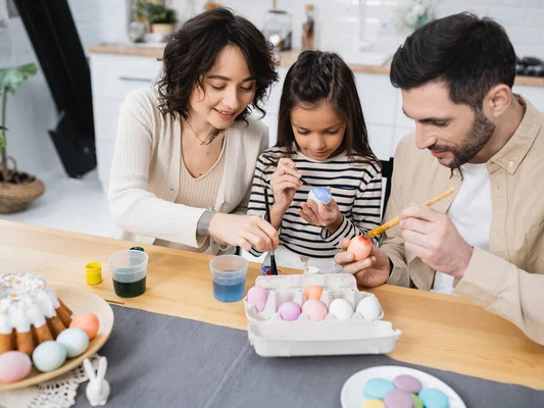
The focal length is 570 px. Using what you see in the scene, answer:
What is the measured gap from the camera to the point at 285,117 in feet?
5.69

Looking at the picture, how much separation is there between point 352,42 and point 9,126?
7.89 feet

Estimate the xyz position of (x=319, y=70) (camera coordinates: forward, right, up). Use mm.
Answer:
(1660, 139, 385)

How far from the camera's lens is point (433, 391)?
1013 mm

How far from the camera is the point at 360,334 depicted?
114cm

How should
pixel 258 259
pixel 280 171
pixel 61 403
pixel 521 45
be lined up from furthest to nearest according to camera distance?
pixel 521 45, pixel 258 259, pixel 280 171, pixel 61 403

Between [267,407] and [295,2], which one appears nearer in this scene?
[267,407]

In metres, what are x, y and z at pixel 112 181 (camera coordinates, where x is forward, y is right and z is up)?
(1.69, -0.47, 0.07)

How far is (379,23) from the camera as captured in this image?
3823 millimetres

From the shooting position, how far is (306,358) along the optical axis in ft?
3.73

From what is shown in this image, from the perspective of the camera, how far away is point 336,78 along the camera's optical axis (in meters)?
1.64

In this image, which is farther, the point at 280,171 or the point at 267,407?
the point at 280,171

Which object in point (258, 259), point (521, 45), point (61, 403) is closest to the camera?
point (61, 403)

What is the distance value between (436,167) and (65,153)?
321 centimetres

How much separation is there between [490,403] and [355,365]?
0.82 ft

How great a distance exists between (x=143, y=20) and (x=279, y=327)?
3.46 m

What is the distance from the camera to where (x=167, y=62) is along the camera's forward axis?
1749 millimetres

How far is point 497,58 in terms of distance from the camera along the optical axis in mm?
1273

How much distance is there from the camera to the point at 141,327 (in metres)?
1.22

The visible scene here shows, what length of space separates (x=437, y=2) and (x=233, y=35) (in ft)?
8.03

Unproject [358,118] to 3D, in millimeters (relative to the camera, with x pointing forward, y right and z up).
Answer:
(1705, 257, 253)

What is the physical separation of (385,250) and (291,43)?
2.66 m
